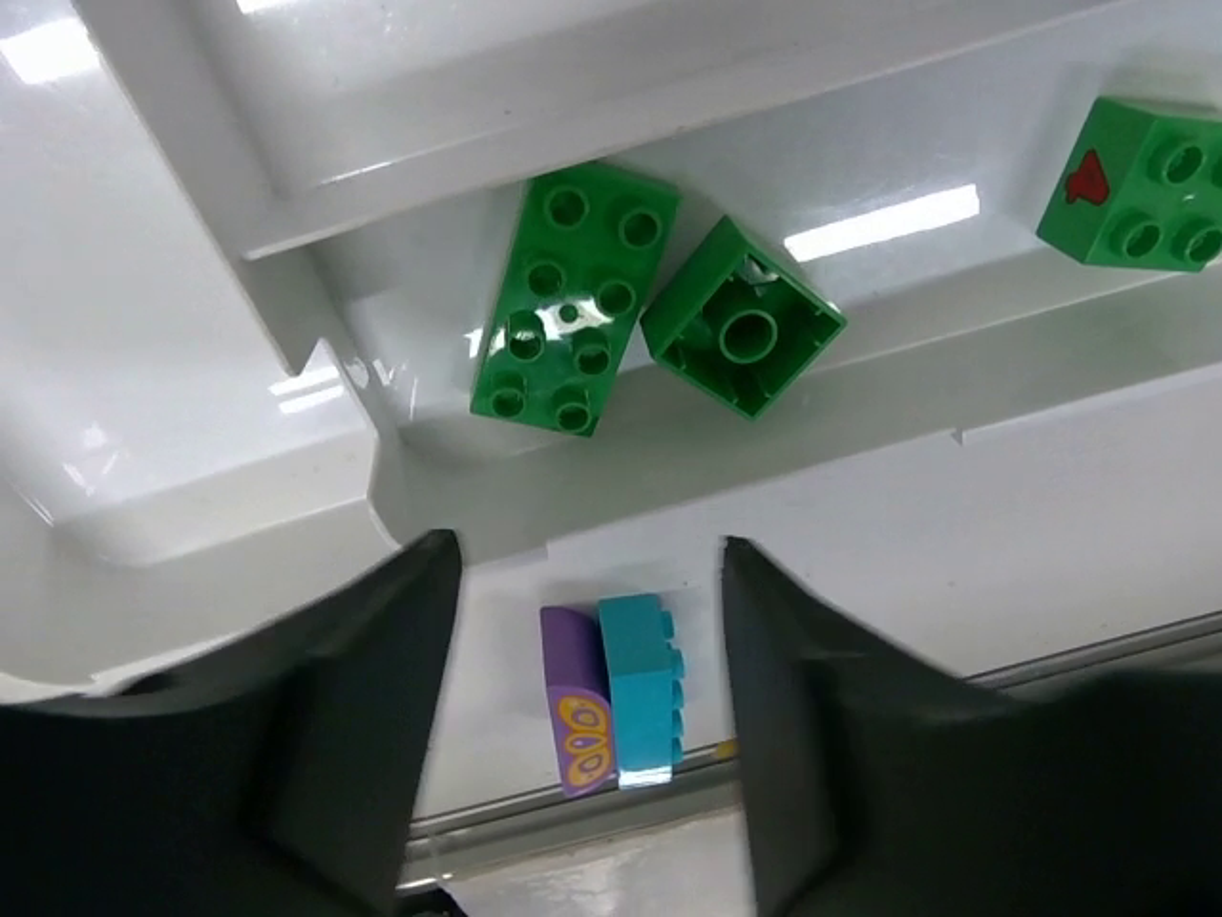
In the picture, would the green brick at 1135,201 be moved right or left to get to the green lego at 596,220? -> Left.
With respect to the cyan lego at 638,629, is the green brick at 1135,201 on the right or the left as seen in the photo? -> Right.
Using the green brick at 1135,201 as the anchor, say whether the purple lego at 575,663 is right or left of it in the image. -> Left.
